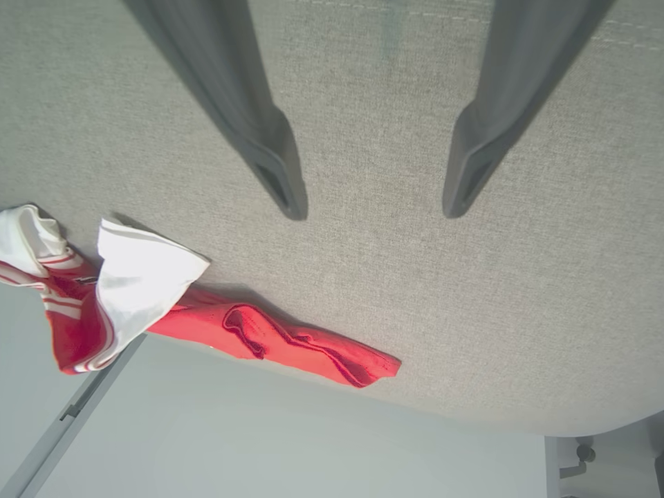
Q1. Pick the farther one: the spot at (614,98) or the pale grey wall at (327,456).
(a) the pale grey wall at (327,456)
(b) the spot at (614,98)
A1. (a) the pale grey wall at (327,456)

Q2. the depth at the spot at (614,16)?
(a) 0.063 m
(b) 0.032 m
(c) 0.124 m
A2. (c) 0.124 m

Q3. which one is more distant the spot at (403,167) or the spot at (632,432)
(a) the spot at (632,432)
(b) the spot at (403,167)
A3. (a) the spot at (632,432)

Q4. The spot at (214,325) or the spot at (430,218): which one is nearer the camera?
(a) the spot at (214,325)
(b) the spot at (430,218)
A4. (b) the spot at (430,218)

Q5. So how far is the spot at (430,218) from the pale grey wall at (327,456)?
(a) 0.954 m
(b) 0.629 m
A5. (b) 0.629 m

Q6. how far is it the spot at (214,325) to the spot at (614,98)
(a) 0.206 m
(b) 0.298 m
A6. (b) 0.298 m

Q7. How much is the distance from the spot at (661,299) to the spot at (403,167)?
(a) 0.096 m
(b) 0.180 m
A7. (b) 0.180 m

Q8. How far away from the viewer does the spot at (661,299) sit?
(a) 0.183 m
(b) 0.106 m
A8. (a) 0.183 m

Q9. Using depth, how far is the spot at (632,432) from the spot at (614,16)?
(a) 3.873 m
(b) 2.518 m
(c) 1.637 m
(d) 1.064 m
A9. (c) 1.637 m

